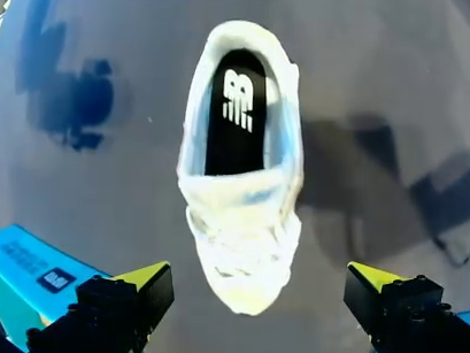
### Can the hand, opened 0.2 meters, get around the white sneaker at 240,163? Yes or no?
yes

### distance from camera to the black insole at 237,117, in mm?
225 millimeters or so.

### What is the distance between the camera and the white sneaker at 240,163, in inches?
Looks like 9.2 inches.

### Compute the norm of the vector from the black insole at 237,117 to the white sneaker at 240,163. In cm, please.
Around 4.4 centimeters.

